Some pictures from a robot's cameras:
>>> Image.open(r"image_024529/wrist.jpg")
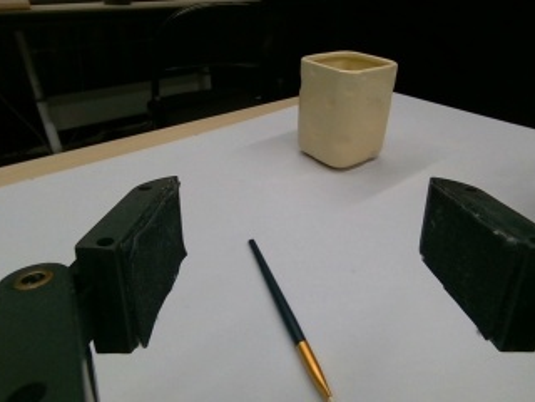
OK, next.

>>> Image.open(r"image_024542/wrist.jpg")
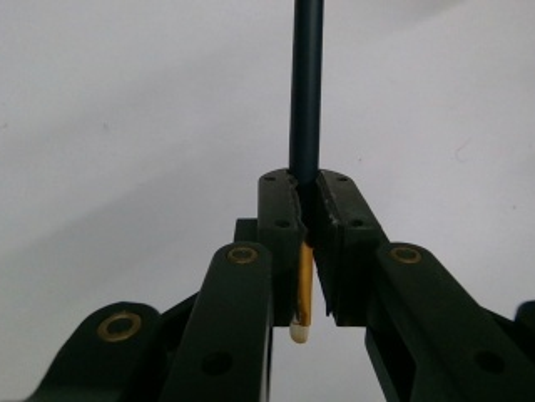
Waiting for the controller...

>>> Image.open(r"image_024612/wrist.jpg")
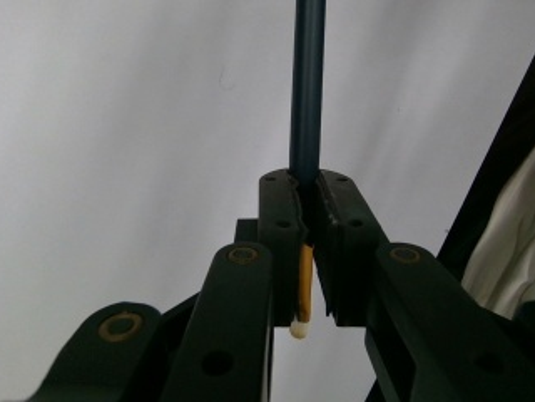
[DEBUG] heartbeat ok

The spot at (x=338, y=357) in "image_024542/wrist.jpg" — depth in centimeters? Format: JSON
{"value_cm": 18.6}
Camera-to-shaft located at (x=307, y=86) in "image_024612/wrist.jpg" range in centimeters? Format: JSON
{"value_cm": 11.8}
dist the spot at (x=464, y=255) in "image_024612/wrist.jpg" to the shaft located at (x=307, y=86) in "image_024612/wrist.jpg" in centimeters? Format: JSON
{"value_cm": 23.2}
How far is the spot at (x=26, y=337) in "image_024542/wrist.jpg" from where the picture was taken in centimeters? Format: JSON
{"value_cm": 16.3}
